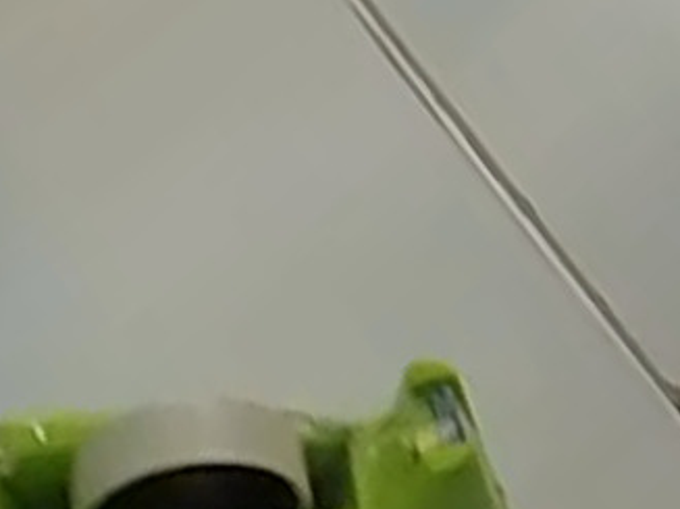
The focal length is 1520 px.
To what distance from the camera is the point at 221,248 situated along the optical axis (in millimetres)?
791

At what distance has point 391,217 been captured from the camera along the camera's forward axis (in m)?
0.756

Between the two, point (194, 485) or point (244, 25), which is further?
point (244, 25)

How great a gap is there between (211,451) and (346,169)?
0.883ft

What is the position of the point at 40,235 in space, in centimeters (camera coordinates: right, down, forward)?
(-15.8, -1.0, 80.9)

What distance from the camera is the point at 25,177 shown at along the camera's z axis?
0.821 meters

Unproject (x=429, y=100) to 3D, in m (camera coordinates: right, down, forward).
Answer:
(0.045, -0.078, 0.767)

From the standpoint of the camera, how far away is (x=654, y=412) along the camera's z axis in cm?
65.2

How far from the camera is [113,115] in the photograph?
829 millimetres

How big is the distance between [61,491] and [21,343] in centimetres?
24.7

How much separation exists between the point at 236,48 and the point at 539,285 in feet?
0.751

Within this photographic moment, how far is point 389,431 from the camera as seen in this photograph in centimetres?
56.6

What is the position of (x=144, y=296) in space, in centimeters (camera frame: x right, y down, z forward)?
(-10.1, 2.2, 79.4)

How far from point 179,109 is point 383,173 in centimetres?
12.8

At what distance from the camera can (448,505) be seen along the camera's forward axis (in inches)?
21.93

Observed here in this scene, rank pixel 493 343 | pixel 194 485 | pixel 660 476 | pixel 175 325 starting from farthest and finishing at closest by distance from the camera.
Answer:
pixel 175 325
pixel 493 343
pixel 660 476
pixel 194 485

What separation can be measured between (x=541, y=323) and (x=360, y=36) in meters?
0.196

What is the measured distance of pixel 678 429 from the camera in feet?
2.119

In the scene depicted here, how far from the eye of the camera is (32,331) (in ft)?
2.601

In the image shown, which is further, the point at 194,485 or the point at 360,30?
the point at 360,30

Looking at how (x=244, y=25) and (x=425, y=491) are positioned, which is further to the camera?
(x=244, y=25)

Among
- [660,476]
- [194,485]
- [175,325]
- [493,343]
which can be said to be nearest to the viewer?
[194,485]

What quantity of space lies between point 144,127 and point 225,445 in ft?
1.066
